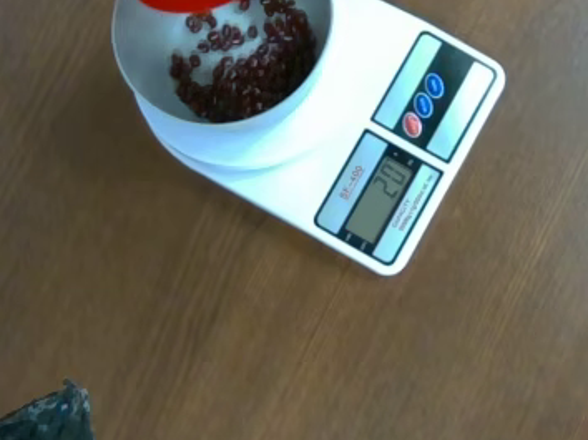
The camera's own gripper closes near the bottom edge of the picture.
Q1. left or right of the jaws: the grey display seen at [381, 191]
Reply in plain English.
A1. Pretty sure it's right.

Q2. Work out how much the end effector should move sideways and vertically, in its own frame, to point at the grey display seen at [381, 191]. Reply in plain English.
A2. Shift 0.8 in right and 1.9 in down.

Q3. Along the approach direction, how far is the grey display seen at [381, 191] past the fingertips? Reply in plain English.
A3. 9.5 in forward.

